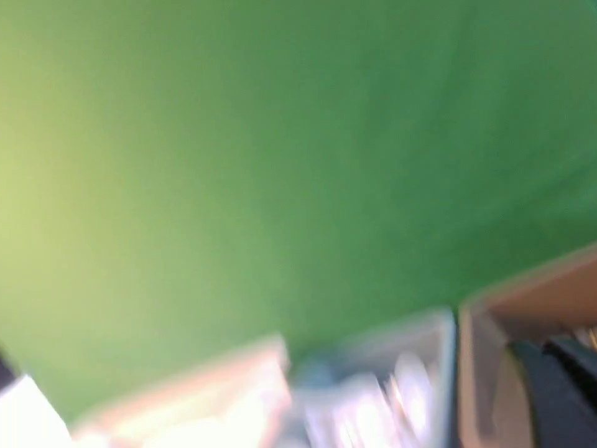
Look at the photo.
Between pixel (392, 168) and pixel (357, 422), the one that comes first in depth is pixel (357, 422).
Pixel (191, 178) has a depth from the camera of 63.4 cm.
Seen from the camera, pixel (574, 228) lies at a depth of 60.9 cm.
The z-distance from the camera to pixel (421, 338) is 58.6 cm.
In camera coordinates, pixel (575, 329) has a depth of 59.5 cm.
